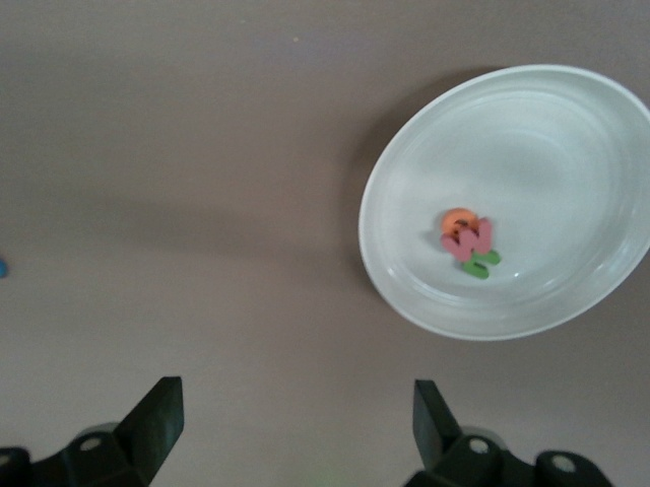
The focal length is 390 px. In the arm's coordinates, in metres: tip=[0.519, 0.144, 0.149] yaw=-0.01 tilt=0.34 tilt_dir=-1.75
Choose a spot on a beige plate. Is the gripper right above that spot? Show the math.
Beige plate: pixel (528, 122)
Spot straight below the gripper: (322, 235)
Error right in the picture ≈ 0.134 m
Error up in the picture ≈ 0.085 m
Picture right, in the arm's axes = (cos(yaw), sin(yaw)) = (cos(-0.01), sin(-0.01)) = (1.000, -0.010)
Picture up, in the arm's axes = (-sin(yaw), cos(yaw)) = (0.010, 1.000)
Move = error right × picture right + error up × picture up = 0.134 × (1.000, -0.010) + 0.085 × (0.010, 1.000) = (0.135, 0.084) m
New position = tip + move = (0.519, 0.144) + (0.135, 0.084) = (0.654, 0.228) m
Distance to move = √(0.135² + 0.084²) = 0.159 m
Lined up (within 0.02 m)? 0.159 ≥ 0.02, so no
